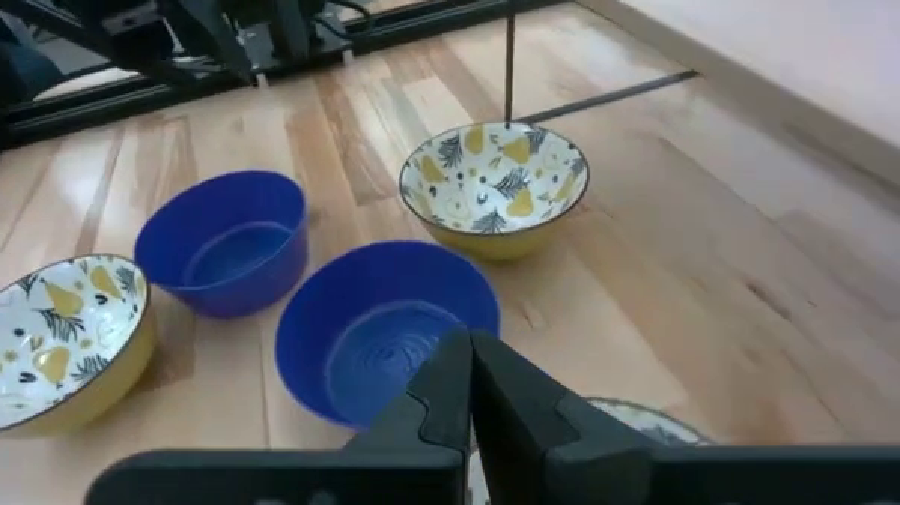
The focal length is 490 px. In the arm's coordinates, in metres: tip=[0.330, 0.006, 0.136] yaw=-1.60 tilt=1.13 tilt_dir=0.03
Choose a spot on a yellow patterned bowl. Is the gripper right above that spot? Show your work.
Yellow patterned bowl: pixel (45, 355)
Spot straight below the gripper: below the picture
Offset right in the picture ≈ -0.266 m
Offset up in the picture ≈ 0.106 m
Picture right, in the arm's axes = (cos(yaw), sin(yaw)) = (cos(-1.60), sin(-1.60)) = (-0.029, -1.000)
Picture up, in the arm's axes = (-sin(yaw), cos(yaw)) = (1.000, -0.029)
Move = offset right × picture right + offset up × picture up = -0.266 × (-0.029, -1.000) + 0.106 × (1.000, -0.029) = (0.114, 0.263) m
Target = tip + move = (0.330, 0.006) + (0.114, 0.263) = (0.444, 0.269) m
Length of the move = √(0.114² + 0.263²) = 0.287 m
Lined up (within 0.02 m)? 0.287 ≥ 0.02, so no
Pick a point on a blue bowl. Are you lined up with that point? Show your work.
Blue bowl: pixel (223, 241)
Spot straight below the gripper: below the picture
Offset right in the picture ≈ -0.186 m
Offset up in the picture ≈ 0.217 m
Picture right, in the arm's axes = (cos(yaw), sin(yaw)) = (cos(-1.60), sin(-1.60)) = (-0.029, -1.000)
Picture up, in the arm's axes = (-sin(yaw), cos(yaw)) = (1.000, -0.029)
Move = offset right × picture right + offset up × picture up = -0.186 × (-0.029, -1.000) + 0.217 × (1.000, -0.029) = (0.222, 0.180) m
Target = tip + move = (0.330, 0.006) + (0.222, 0.180) = (0.552, 0.186) m
Length of the move = √(0.222² + 0.180²) = 0.286 m
Lined up (within 0.02 m)? 0.286 ≥ 0.02, so no
